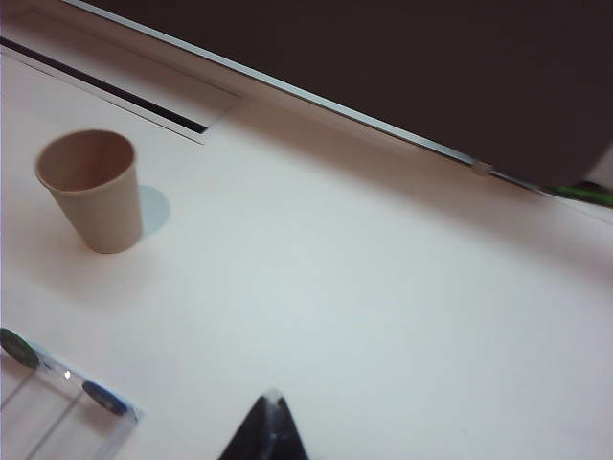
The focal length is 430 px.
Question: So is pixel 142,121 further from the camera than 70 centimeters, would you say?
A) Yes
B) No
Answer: B) No

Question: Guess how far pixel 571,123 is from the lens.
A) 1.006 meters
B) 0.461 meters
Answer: B) 0.461 meters

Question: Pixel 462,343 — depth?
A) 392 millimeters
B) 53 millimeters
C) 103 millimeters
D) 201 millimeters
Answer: A) 392 millimeters

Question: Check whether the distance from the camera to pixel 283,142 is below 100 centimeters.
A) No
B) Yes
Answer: B) Yes

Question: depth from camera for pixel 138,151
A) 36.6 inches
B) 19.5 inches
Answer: B) 19.5 inches

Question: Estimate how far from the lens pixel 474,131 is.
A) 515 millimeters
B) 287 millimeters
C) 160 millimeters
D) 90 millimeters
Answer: A) 515 millimeters

